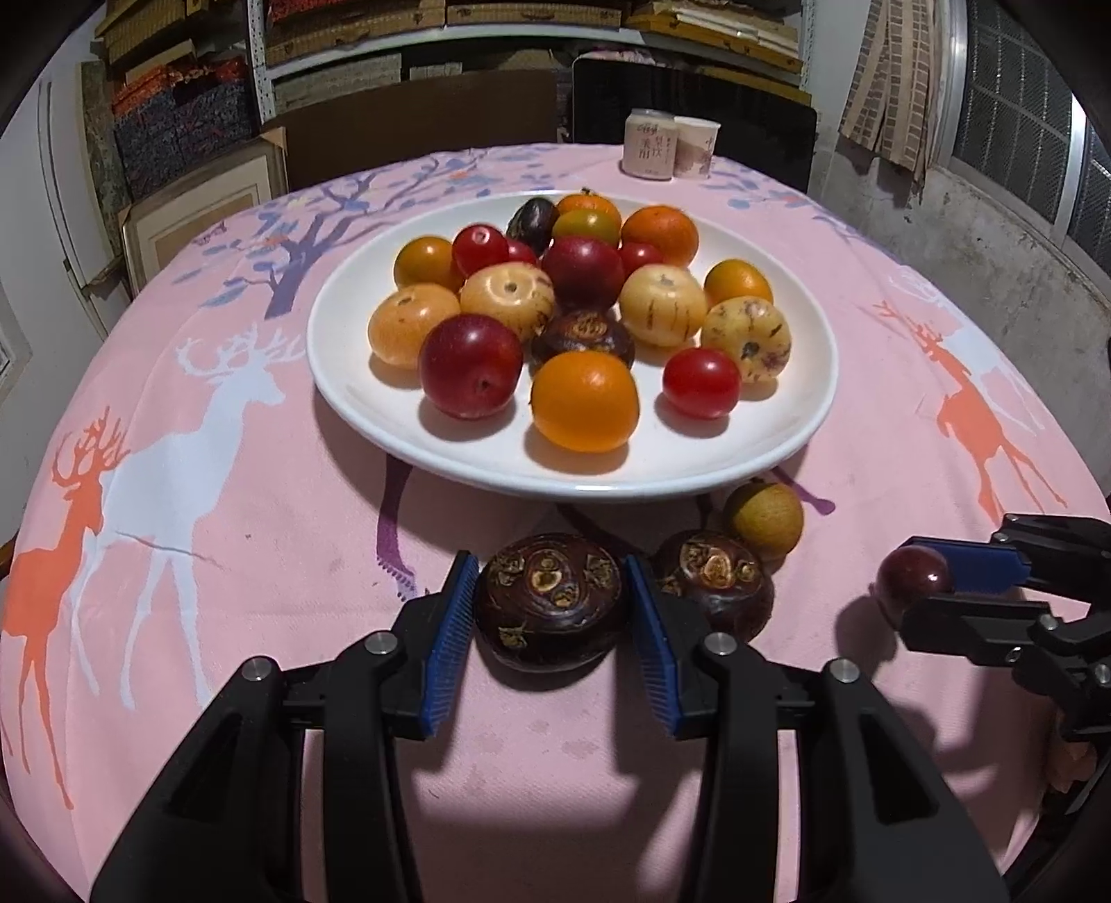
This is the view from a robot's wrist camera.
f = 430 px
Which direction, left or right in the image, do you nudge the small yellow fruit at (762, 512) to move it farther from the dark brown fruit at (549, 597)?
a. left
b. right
b.
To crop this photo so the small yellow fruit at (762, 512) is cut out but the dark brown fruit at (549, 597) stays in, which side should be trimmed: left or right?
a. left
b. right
b.
